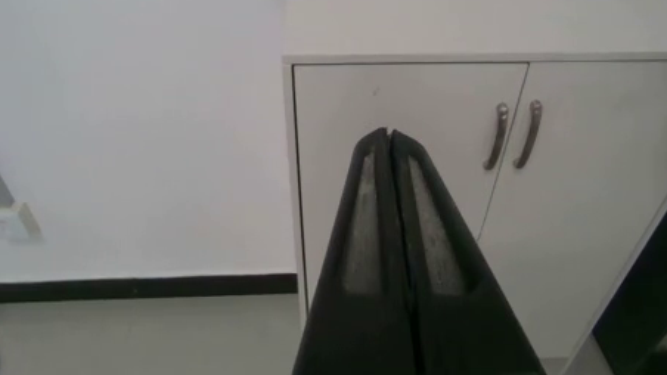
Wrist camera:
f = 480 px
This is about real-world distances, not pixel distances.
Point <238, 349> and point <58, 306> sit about 45.4cm from each other.
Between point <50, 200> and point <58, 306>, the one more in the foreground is point <50, 200>.
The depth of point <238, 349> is 111.9cm.
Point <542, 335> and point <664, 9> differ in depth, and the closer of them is point <664, 9>.
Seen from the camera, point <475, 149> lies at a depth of 58.3cm.
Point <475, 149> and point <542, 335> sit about 49.6cm from each other.
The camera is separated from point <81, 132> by 88.2cm.
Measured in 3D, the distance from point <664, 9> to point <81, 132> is 93.5cm.
